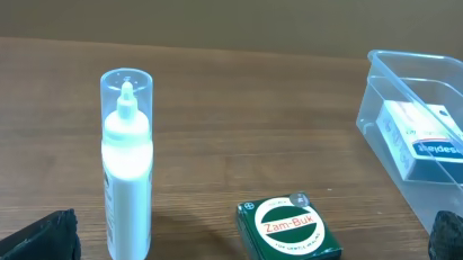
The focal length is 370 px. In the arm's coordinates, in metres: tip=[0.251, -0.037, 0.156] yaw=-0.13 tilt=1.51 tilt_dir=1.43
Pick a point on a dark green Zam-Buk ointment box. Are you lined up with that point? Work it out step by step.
Dark green Zam-Buk ointment box: at (290, 240)
Spot straight below the gripper: below the image
Gap right in the image ≈ 0.050 m
Gap up in the image ≈ 0.119 m
Image right, in the arm's axes = (cos(yaw), sin(yaw)) = (cos(-0.13), sin(-0.13)) = (0.992, -0.130)
Image up, in the arm's axes = (-sin(yaw), cos(yaw)) = (0.130, 0.992)
Move = gap right × image right + gap up × image up = 0.050 × (0.992, -0.130) + 0.119 × (0.130, 0.992) = (0.065, 0.112) m
New position = tip + move = (0.251, -0.037) + (0.065, 0.112) = (0.316, 0.075) m
Length of the move = √(0.065² + 0.112²) = 0.129 m
Lined up (within 0.02 m)? 0.129 ≥ 0.02, so no
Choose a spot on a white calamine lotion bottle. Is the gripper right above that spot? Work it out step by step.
White calamine lotion bottle: at (126, 82)
Spot straight below the gripper: below the image
Gap right in the image ≈ -0.069 m
Gap up in the image ≈ 0.119 m
Image right, in the arm's axes = (cos(yaw), sin(yaw)) = (cos(-0.13), sin(-0.13)) = (0.992, -0.130)
Image up, in the arm's axes = (-sin(yaw), cos(yaw)) = (0.130, 0.992)
Move = gap right × image right + gap up × image up = -0.069 × (0.992, -0.130) + 0.119 × (0.130, 0.992) = (-0.053, 0.127) m
New position = tip + move = (0.251, -0.037) + (-0.053, 0.127) = (0.198, 0.090) m
Length of the move = √((-0.053)² + 0.127²) = 0.138 m
Lined up (within 0.02 m)? 0.138 ≥ 0.02, so no
